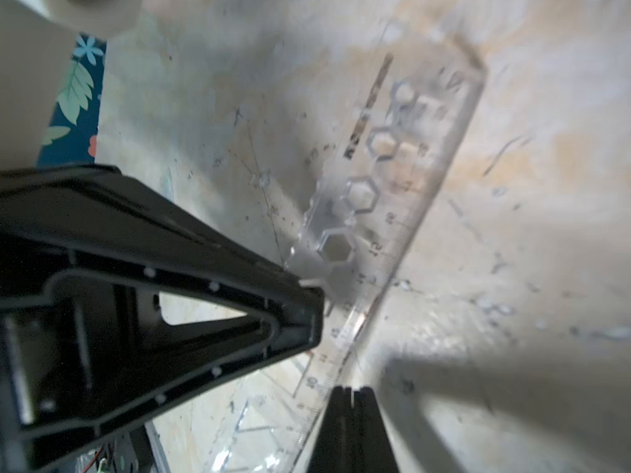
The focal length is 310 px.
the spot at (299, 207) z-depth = 0.134 metres
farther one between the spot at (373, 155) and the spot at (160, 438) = the spot at (160, 438)
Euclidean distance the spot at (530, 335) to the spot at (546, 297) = 0.010 metres
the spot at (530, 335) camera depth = 0.071 metres
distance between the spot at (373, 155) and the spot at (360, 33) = 0.043 metres
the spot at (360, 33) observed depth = 0.109 metres
